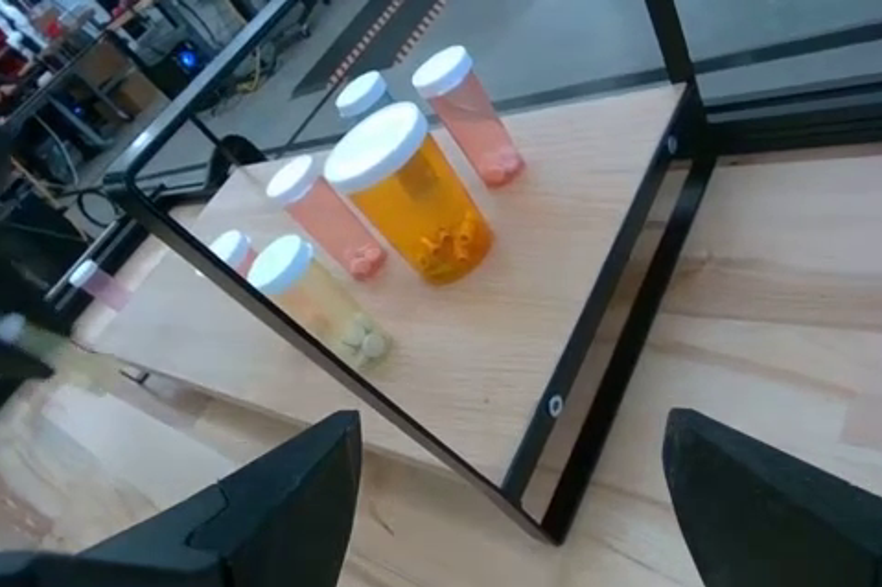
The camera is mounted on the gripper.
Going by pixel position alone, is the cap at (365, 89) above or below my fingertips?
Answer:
above
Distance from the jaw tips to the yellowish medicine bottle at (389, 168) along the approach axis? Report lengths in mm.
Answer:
128 mm
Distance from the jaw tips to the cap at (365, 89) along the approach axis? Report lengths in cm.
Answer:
20.1 cm
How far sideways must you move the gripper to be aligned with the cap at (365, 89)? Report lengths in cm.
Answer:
4.9 cm to the left
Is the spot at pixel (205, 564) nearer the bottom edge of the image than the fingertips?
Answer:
yes
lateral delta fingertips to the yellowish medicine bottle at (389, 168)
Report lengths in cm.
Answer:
3.2 cm to the left
